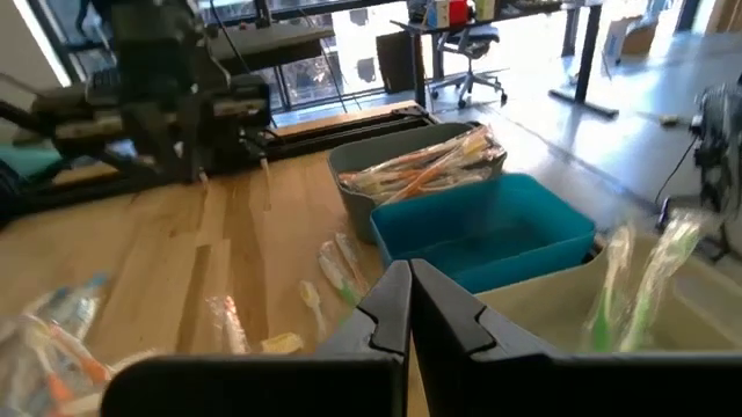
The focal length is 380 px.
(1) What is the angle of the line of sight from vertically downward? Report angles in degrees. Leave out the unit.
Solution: 56
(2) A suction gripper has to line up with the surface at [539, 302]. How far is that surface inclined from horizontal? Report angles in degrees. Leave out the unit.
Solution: 84
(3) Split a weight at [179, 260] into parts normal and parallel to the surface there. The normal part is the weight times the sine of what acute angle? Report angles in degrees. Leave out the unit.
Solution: 90
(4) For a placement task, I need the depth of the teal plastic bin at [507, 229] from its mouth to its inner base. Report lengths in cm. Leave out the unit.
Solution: 6.8
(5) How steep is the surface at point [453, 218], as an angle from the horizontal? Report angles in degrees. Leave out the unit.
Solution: 81
